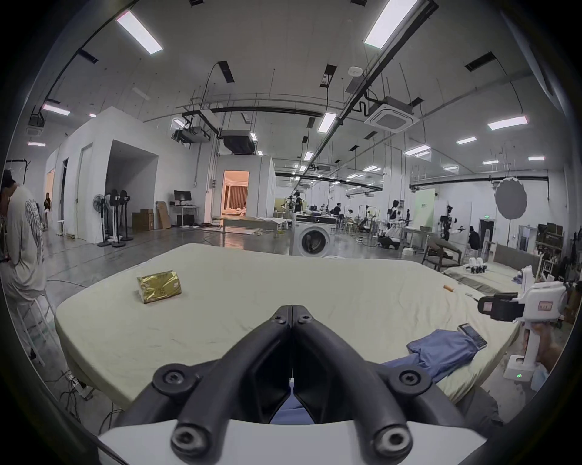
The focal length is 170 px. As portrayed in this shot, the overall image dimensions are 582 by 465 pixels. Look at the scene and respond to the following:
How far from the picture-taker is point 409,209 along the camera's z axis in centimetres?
670.8

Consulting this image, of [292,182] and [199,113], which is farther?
[292,182]

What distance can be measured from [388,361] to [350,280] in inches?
22.33

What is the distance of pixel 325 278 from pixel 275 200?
765.2 cm

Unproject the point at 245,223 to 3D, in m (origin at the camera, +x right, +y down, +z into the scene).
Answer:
(-0.616, -0.124, 2.236)

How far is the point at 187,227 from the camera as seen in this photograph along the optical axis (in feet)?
17.41

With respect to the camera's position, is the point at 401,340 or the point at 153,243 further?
the point at 153,243

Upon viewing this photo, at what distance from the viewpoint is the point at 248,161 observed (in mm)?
6873

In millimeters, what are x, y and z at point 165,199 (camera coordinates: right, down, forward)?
(-4267, -1130, 4758)

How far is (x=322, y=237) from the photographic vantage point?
2.48 m

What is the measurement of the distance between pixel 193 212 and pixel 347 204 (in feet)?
23.96

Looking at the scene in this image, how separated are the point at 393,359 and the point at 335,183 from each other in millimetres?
8872

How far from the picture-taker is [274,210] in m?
8.11

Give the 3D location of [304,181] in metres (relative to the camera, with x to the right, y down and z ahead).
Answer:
(0.678, -2.614, 8.507)

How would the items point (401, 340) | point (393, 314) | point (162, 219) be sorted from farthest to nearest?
point (162, 219), point (393, 314), point (401, 340)

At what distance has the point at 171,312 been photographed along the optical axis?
412 millimetres

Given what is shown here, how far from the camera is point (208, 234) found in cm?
469.8

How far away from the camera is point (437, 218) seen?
414.3cm

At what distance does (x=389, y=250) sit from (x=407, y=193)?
3789mm

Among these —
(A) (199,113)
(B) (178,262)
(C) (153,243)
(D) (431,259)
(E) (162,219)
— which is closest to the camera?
(B) (178,262)

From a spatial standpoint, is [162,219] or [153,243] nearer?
[153,243]

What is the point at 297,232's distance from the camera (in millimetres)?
2399

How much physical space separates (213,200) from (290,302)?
7.28m
